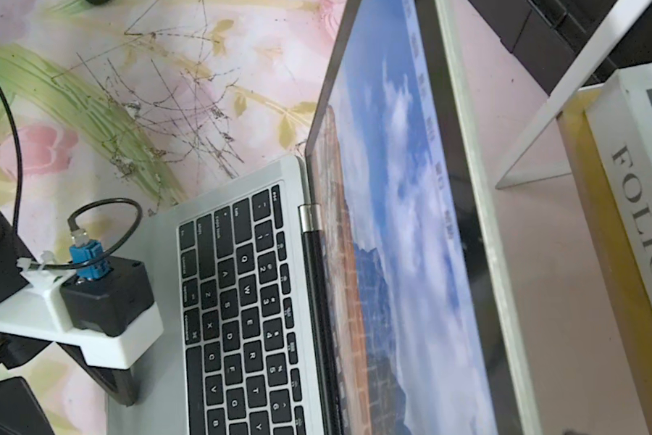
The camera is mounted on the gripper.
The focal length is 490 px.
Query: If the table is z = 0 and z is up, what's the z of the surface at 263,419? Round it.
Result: 4 inches.
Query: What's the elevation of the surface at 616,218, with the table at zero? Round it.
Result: 7 inches.
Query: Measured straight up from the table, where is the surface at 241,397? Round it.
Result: 4 inches.
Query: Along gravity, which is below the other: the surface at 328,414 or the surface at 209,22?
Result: The surface at 209,22.
